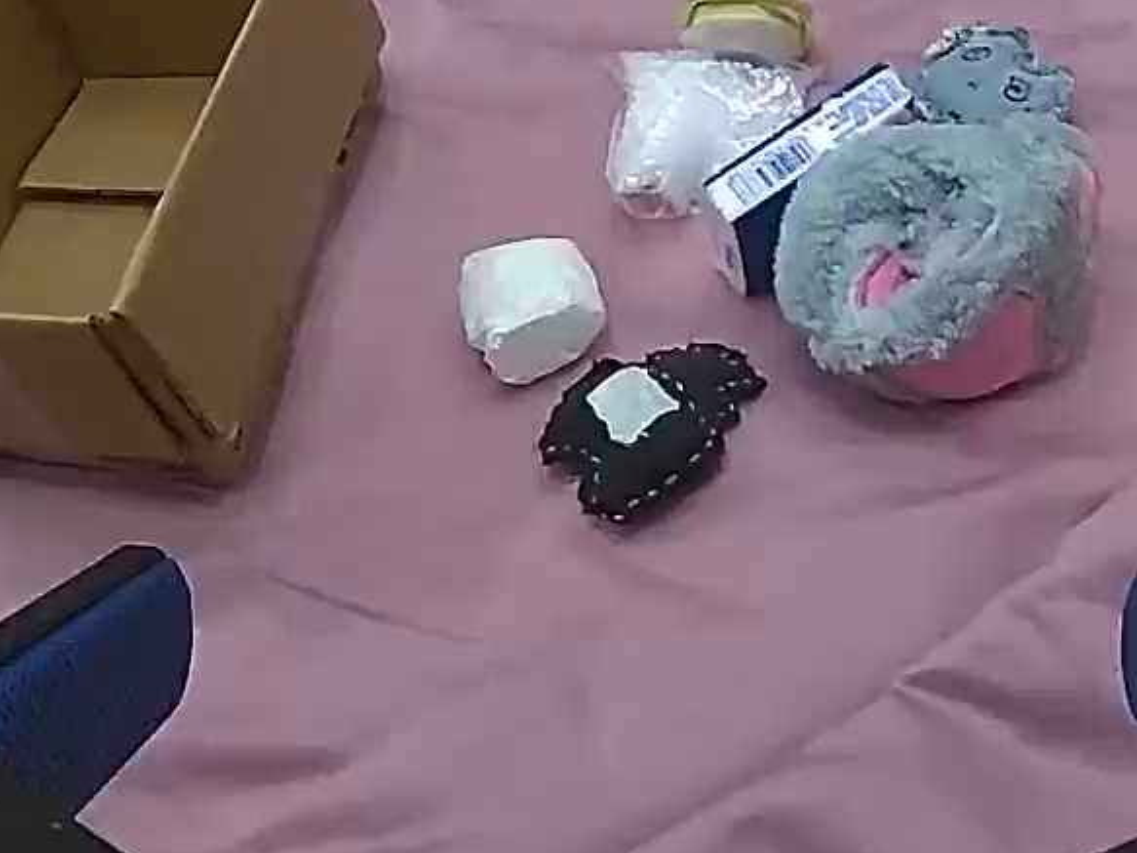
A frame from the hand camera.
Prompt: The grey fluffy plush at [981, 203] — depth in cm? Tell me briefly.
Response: I'd estimate 40.5 centimeters.

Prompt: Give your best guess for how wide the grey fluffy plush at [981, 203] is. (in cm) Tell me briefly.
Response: I'd put it at 8.9 centimeters.

